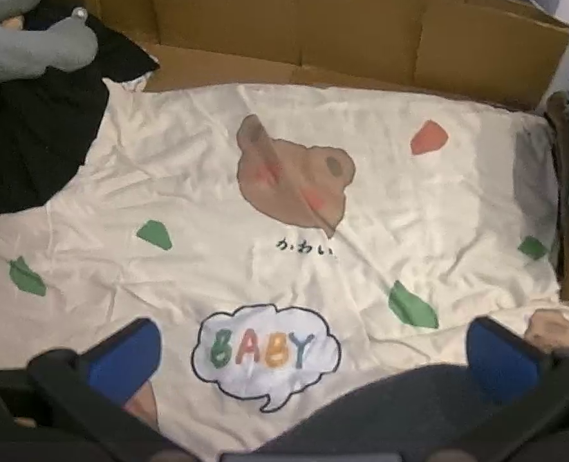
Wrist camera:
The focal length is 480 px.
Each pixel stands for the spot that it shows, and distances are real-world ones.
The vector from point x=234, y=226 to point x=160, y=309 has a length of 0.15 m.
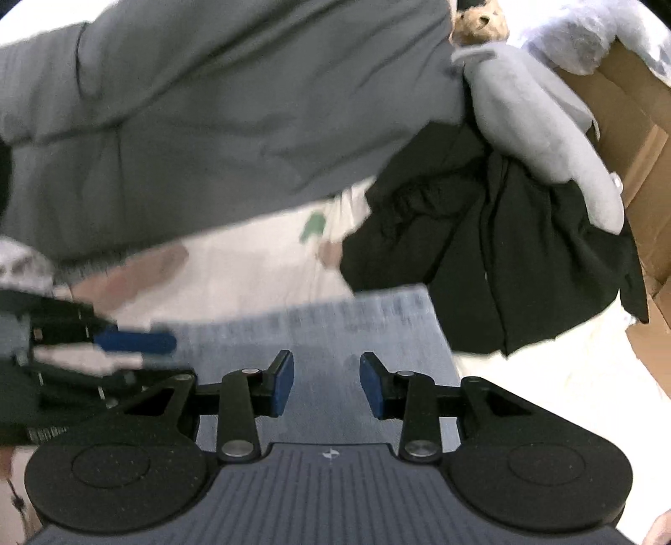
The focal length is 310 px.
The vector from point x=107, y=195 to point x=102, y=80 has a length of 0.17 m.
